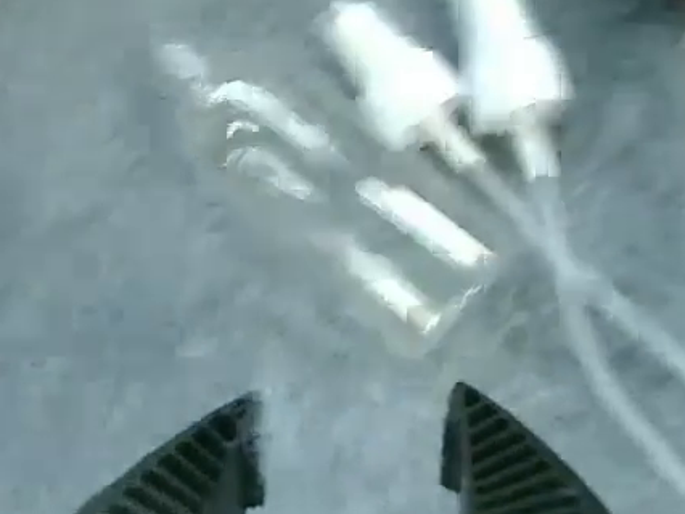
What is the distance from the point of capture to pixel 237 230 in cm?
22.7

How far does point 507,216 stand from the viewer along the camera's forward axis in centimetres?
21.2

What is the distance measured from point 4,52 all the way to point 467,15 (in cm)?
15.1

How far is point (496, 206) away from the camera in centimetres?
21.2

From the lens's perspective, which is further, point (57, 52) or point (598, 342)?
point (57, 52)

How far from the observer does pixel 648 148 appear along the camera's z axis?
205mm

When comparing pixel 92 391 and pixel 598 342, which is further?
pixel 92 391

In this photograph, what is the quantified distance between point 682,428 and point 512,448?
0.116 m

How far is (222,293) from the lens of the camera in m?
0.228

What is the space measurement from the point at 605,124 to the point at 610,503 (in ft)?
0.348

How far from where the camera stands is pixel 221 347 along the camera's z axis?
8.97 inches

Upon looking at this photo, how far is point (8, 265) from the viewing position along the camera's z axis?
0.796 feet

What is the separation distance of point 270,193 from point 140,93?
0.054 metres

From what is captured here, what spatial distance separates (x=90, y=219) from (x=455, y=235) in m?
0.118

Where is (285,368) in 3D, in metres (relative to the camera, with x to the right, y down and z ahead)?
(-0.018, 0.035, 0.224)

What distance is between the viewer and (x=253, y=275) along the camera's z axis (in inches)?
8.90

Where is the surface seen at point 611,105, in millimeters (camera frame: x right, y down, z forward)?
(73, -41, 207)

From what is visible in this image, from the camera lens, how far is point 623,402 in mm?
206

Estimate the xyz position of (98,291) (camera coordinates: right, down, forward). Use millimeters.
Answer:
(-81, 11, 236)

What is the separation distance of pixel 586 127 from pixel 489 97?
29mm
